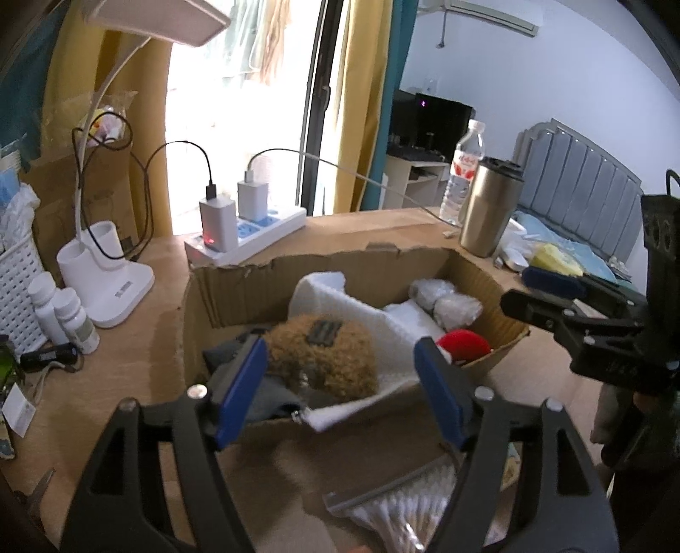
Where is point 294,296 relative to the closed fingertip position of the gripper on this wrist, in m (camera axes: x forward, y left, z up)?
(0.059, 0.032, 0.019)

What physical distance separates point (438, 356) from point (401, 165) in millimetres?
1283

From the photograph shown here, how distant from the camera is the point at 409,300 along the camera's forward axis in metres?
0.267

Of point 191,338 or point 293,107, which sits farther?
point 293,107

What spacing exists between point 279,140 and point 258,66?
1.852 feet

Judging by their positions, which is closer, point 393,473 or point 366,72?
point 393,473

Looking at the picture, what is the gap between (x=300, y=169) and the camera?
1218 millimetres

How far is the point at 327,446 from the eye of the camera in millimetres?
154

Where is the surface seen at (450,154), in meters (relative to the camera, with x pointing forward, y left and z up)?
(1.571, -0.786, 0.844)

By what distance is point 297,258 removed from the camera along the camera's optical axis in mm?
209

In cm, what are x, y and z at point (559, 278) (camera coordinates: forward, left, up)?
(15.7, -18.2, -0.3)

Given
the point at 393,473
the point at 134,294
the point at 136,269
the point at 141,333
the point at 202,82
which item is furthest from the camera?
the point at 202,82

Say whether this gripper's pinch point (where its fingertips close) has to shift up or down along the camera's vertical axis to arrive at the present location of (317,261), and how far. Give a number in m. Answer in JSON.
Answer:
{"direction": "up", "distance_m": 0.046}

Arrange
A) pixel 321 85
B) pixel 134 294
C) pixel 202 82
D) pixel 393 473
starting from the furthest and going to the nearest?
pixel 202 82 > pixel 321 85 > pixel 134 294 > pixel 393 473

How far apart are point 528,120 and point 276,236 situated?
2.209 m

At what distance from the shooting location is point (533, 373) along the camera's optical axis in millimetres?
215

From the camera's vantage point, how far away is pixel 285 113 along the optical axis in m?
1.426

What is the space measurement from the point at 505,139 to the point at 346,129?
1.568 m

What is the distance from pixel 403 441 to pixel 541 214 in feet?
7.557

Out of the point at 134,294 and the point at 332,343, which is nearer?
the point at 332,343

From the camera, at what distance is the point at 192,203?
1.764 meters

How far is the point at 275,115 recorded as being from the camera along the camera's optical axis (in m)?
1.411

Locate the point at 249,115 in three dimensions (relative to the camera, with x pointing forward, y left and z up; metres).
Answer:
(1.350, 0.556, 1.002)

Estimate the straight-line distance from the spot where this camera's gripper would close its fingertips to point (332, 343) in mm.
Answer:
14

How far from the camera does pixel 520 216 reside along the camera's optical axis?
4.958ft

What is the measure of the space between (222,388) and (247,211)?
317 mm

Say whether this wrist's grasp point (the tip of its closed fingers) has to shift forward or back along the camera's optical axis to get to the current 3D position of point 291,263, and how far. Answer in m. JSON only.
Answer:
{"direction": "forward", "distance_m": 0.079}
